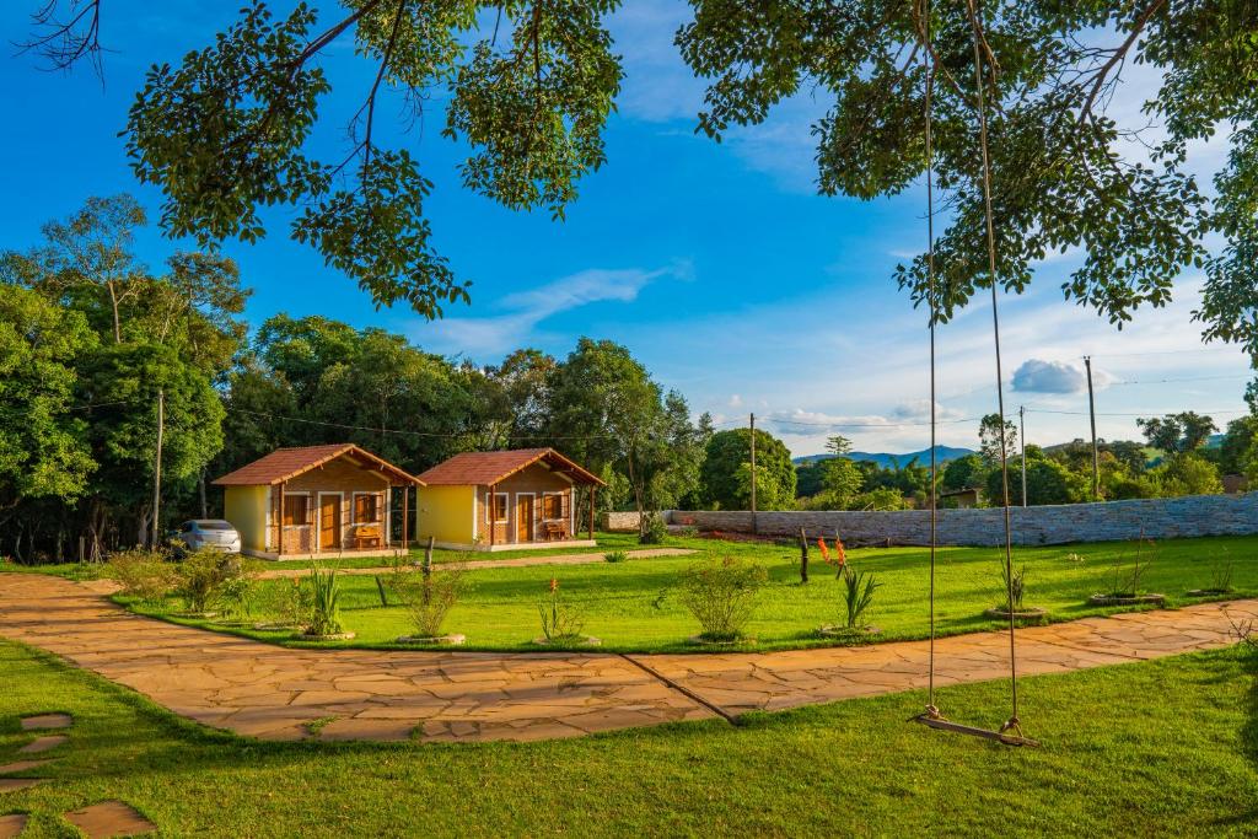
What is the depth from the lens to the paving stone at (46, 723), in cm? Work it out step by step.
Edge pixels: (20, 724), (71, 720)
Physical size across the line of sight ≈ 37.7 cm
Size in pixels = √((71 − 20)² + (724 − 720)²) = 51 px
Focal length ≈ 810 px
Depth = focal length × physical size / size in pixels = 810 × 37.7 / 51 = 598.8 cm
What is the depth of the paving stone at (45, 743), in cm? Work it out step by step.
Edge pixels: (20, 748), (65, 741)
Physical size across the line of sight ≈ 30.1 cm
Size in pixels = √((65 − 20)² + (748 − 741)²) = 46 px
Depth = focal length × physical size / size in pixels = 810 × 30.1 / 46 = 530.0 cm
